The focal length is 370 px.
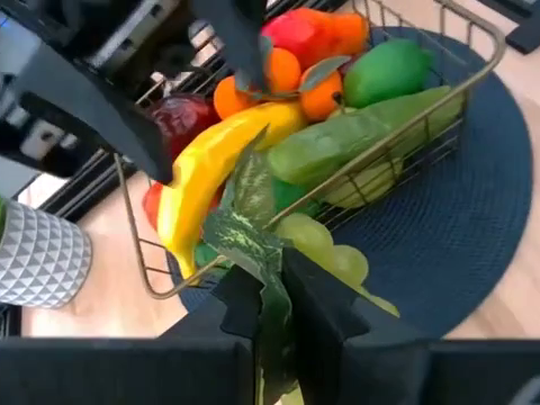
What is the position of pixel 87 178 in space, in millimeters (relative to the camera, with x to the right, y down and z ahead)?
(-296, -39, 565)

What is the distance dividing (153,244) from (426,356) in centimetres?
44.6

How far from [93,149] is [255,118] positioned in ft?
0.401

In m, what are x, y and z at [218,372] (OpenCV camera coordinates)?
(-0.005, 0.017, 0.036)

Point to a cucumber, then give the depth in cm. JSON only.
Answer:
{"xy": [359, 135], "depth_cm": 23.6}

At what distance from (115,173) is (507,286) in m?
0.487

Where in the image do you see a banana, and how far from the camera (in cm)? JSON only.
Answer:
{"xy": [201, 180], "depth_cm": 24.7}

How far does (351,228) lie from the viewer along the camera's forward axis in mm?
342

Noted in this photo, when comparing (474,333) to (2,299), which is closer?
(474,333)

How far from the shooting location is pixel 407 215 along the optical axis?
324mm

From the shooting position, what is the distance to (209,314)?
0.216 ft

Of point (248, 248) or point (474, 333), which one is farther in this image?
point (474, 333)

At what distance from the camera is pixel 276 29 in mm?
327

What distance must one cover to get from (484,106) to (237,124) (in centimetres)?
21.9

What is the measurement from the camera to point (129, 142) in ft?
0.411

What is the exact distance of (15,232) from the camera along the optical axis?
0.414m

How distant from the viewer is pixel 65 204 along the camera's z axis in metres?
0.572

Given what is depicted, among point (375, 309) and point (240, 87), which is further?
point (240, 87)

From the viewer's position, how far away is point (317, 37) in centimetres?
32.6
